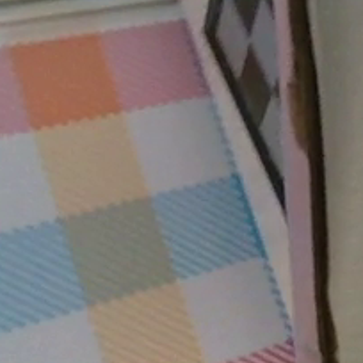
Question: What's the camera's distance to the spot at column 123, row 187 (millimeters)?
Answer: 692 millimeters

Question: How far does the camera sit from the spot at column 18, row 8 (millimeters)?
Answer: 706 millimeters

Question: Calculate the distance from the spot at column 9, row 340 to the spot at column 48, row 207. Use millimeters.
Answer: 125 millimeters

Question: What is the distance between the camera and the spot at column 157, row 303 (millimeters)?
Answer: 663 millimeters

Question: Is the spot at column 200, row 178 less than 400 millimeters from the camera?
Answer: no

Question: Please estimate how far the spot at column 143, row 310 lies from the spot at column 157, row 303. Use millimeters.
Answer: 15 millimeters

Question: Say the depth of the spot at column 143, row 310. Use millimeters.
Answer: 659 millimeters

